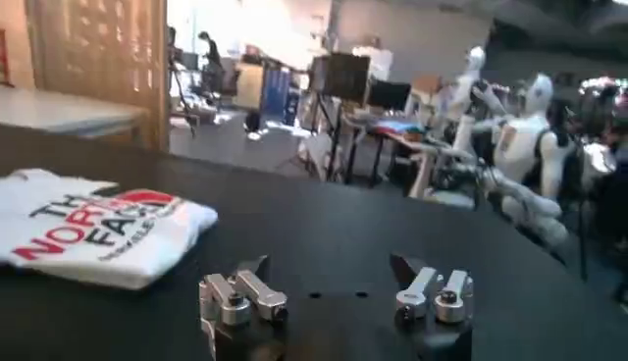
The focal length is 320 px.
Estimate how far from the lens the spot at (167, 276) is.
Around 356 mm.
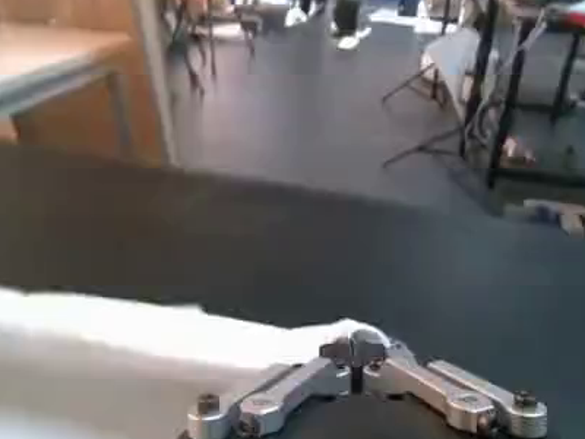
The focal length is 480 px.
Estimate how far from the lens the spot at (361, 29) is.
Around 5362 mm.
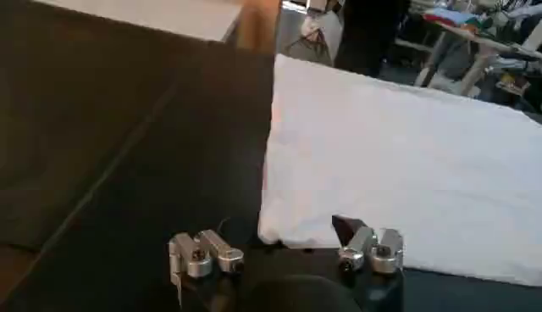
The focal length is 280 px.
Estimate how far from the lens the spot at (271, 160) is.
Around 328 mm.
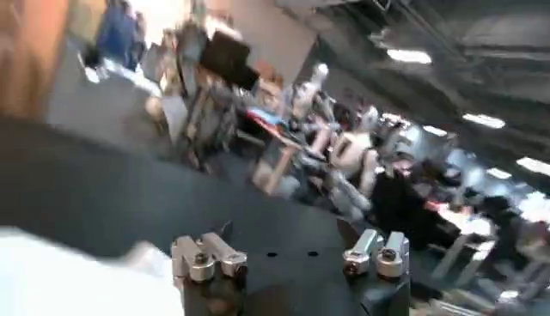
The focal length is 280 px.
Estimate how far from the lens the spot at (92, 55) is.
Around 4458 mm.
